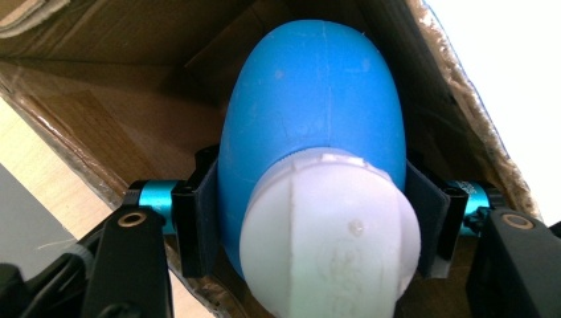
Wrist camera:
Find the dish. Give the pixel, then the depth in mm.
I don't see any dish in this image.
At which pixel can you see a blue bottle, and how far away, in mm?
x=311, y=125, 67 millimetres
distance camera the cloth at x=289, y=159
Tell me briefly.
This photo doesn't show any cloth.
